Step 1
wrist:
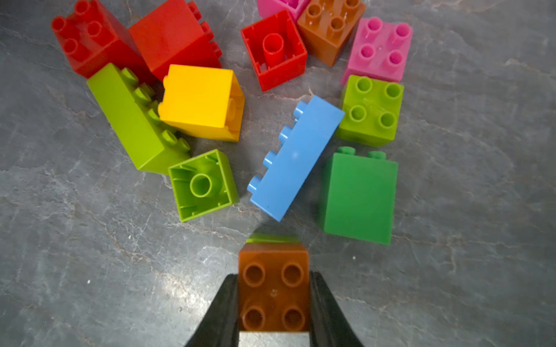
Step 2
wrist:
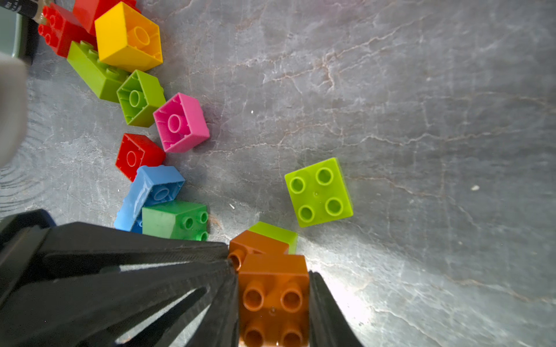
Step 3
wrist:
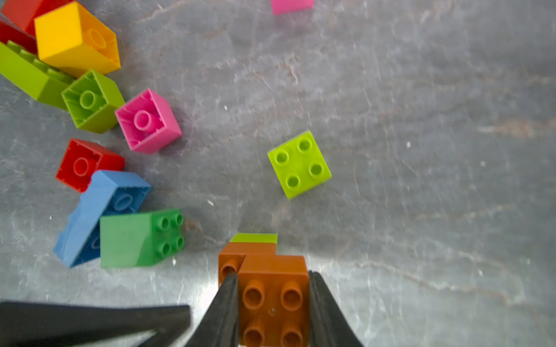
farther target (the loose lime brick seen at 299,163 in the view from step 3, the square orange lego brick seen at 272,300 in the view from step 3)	loose lime brick
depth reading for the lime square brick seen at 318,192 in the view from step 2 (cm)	11.1
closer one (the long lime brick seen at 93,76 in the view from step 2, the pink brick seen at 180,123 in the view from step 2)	pink brick
